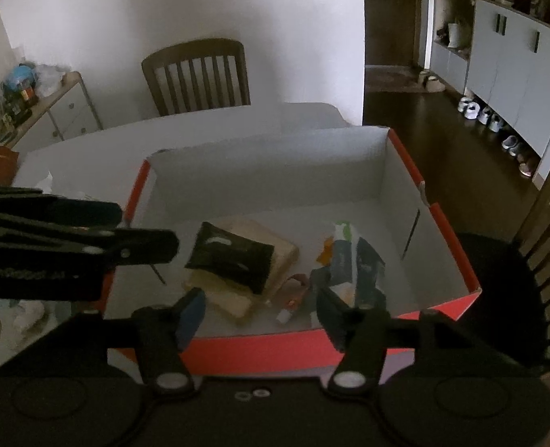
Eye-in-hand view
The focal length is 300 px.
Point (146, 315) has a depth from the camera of 90 millimetres.
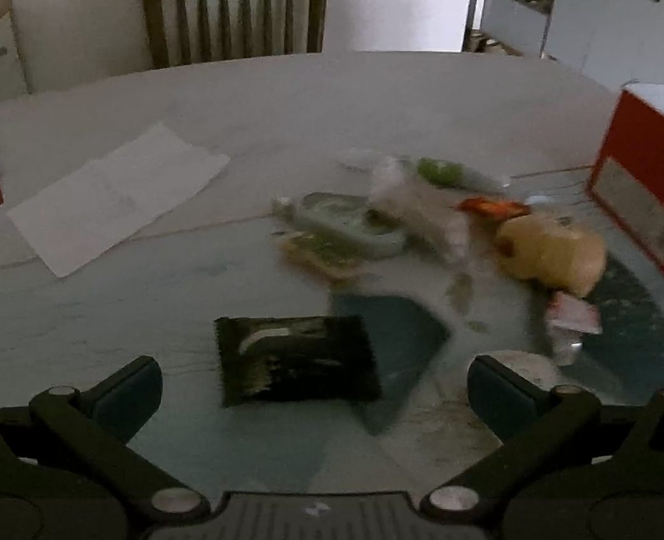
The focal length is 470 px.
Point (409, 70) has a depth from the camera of 544 millimetres.
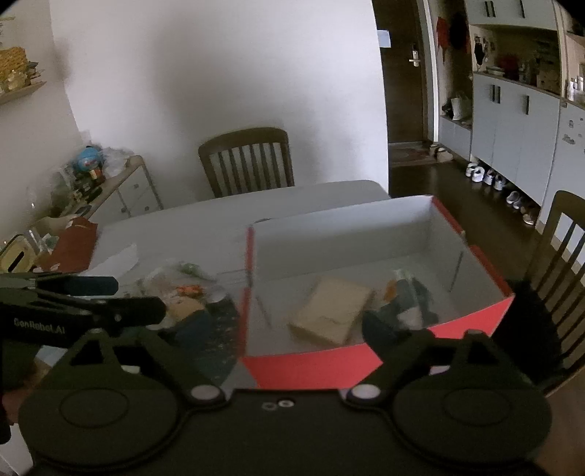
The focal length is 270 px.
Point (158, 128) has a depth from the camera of 1177 millimetres.
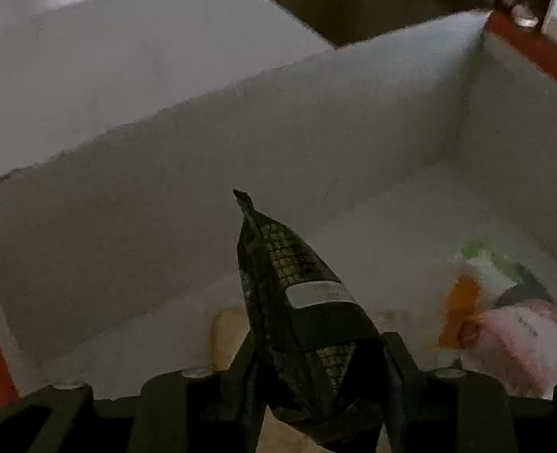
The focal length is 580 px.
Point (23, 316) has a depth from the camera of 234 millimetres.
